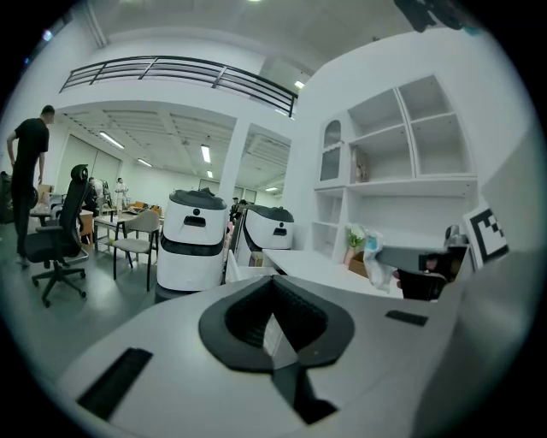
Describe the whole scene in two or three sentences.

A round fisheye view looks over a pale surface with a dark gripper part in front, toward a large room with a railed upper level. A person in dark clothes stands on the left near a black office chair, and two white machines with dark tops stand near the middle. On the right are white shelves and a desk with some items on it, and a black-and-white square marker is near the edge.

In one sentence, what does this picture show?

It is a fisheye view of a bright indoor workspace with white furniture, chairs, black-and-white machines and a few people.

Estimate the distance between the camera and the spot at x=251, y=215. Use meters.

Depth: 1.27 m.

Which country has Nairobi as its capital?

Nairobi is the capital of Kenya.

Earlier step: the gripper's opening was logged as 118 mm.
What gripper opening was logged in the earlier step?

The logged gripper opening was 118 mm.

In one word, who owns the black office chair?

Unknown

